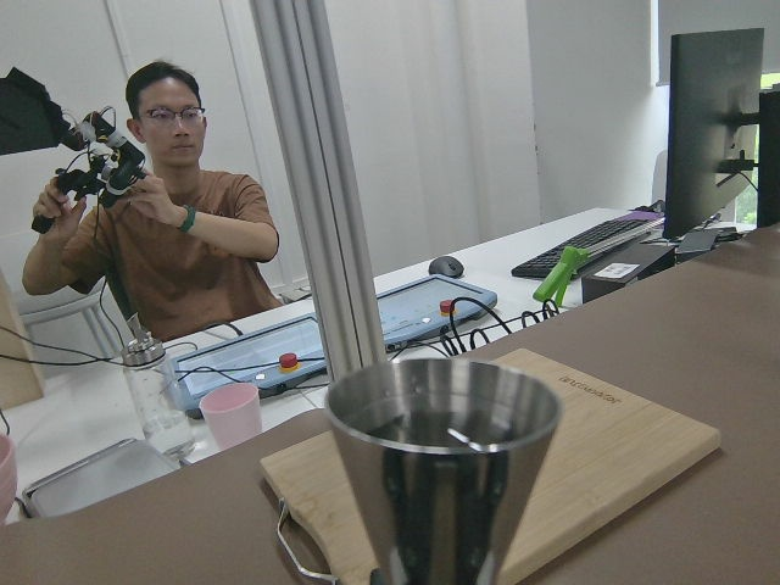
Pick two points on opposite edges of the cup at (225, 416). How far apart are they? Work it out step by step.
Actual size ≈ 6.9 cm
Endpoints: (207, 424), (258, 402)
Apparent size = √((258 − 207)² + (424 − 402)²) = 56 px
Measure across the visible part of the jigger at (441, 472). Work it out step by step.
Actual size ≈ 4.9 cm
Endpoints: (347, 472), (538, 472)
Apparent size = 538 − 347 = 191 px
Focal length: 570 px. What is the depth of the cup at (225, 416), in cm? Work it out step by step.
Depth = focal length × actual size / apparent size = 570 × 6.9 / 56 = 70.2 cm
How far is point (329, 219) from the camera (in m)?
0.557
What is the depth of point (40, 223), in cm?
110.8
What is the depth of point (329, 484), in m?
0.478
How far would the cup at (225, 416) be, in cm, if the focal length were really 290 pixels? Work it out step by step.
Depth = focal length × actual size / apparent size = 290 × 6.9 / 56 = 35.7 cm
